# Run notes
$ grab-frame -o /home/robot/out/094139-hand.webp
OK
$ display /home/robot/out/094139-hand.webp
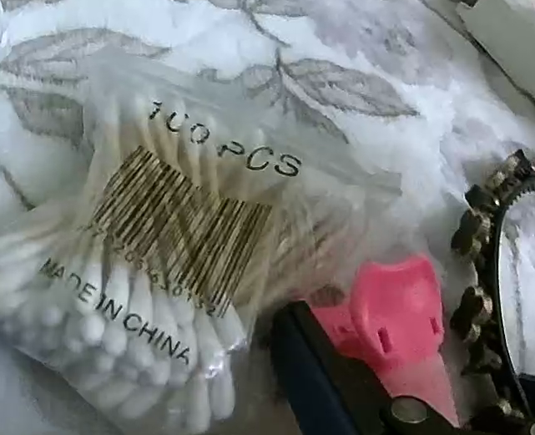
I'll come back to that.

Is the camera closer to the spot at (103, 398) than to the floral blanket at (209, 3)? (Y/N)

Y

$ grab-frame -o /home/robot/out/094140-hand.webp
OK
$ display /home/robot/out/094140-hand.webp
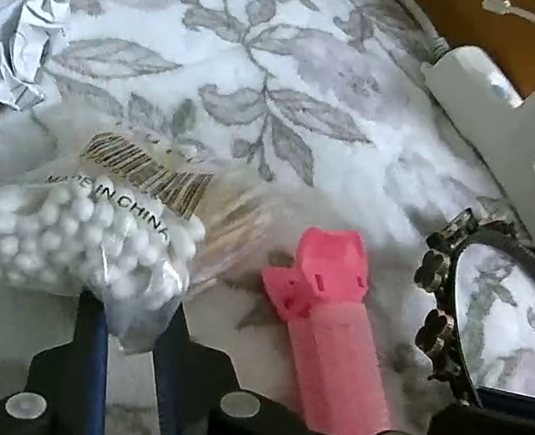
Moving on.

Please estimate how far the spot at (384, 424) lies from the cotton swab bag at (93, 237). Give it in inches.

4.0 in

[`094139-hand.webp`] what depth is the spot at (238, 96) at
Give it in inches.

Looks like 6.4 in.

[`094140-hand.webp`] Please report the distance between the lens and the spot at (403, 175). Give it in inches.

The spot at (403, 175) sits about 9.3 in away.

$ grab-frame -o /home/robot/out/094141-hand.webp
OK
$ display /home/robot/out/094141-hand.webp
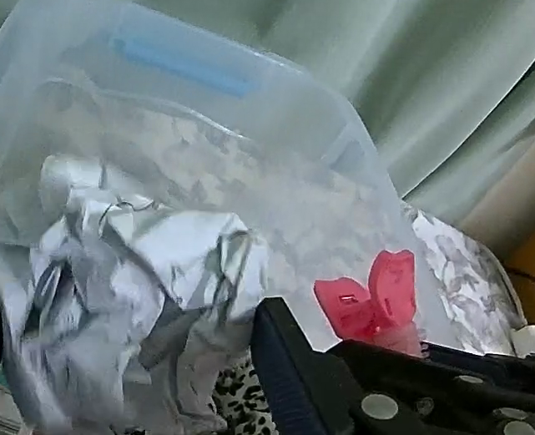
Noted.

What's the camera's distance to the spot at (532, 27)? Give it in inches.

I'd say 17.2 in.

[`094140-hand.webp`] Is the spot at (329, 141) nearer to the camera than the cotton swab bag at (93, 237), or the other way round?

Closer: the cotton swab bag at (93, 237)

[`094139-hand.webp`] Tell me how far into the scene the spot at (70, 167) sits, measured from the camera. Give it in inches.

Depth: 5.2 in.

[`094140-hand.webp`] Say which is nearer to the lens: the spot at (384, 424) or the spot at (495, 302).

the spot at (384, 424)

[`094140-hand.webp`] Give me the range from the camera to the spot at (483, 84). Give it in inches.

Somewhere near 10.5 in.

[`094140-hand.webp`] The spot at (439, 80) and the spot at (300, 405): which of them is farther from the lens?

The spot at (439, 80), I'd say.

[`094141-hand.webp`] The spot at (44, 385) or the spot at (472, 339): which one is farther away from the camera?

Looks like the spot at (472, 339).

